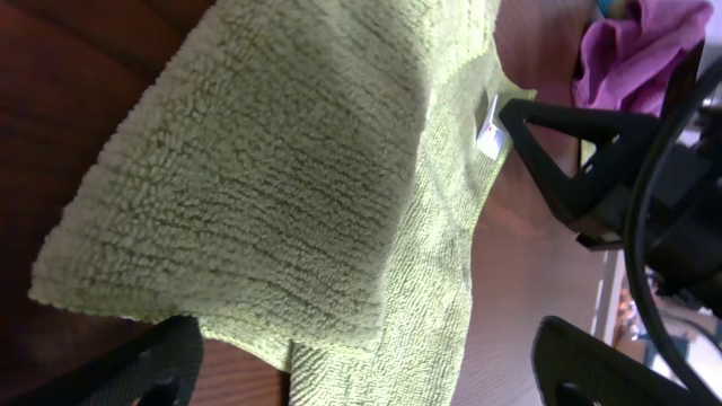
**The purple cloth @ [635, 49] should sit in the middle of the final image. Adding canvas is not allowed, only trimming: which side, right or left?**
Left

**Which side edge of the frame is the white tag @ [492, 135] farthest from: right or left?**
Left

